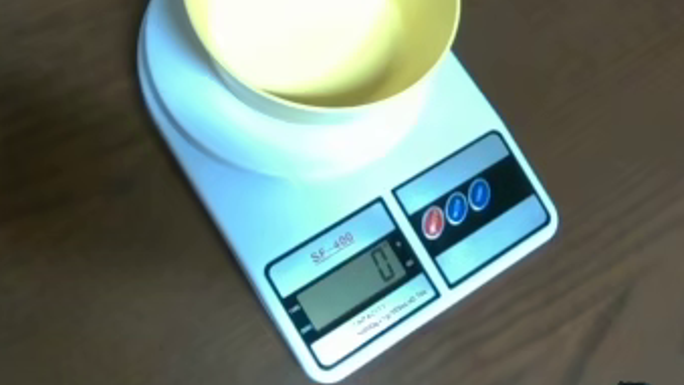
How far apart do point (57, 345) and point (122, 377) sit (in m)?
0.033

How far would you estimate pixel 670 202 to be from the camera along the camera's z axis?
0.374 metres

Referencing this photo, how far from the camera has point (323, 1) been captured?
0.320m

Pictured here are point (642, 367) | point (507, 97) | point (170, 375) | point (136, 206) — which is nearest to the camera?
point (170, 375)

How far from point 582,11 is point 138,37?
10.21 inches

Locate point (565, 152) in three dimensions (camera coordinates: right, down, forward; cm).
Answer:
(12.2, -2.2, 37.1)

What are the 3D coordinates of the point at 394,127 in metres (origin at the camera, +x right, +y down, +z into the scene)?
(0.024, -0.031, 0.317)

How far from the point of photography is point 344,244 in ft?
1.011

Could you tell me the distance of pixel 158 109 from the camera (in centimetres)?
30.8

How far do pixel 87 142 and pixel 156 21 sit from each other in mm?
70

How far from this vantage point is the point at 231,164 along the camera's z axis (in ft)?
0.992

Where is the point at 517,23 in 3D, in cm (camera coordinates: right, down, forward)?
(10.1, -9.9, 39.0)

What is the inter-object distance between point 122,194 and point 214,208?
2.07 inches

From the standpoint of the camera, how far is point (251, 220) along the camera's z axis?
0.301 m

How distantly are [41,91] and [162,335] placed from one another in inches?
5.48

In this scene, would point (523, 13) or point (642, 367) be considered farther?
point (523, 13)

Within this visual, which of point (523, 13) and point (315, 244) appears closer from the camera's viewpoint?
point (315, 244)

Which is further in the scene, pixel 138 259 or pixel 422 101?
pixel 422 101

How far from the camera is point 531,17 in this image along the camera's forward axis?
1.292ft

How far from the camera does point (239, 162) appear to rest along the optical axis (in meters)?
0.298

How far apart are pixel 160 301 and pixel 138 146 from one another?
0.261 feet

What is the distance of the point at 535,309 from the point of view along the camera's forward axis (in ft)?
1.116

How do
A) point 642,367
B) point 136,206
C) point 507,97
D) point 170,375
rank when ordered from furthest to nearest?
point 507,97 > point 642,367 > point 136,206 > point 170,375
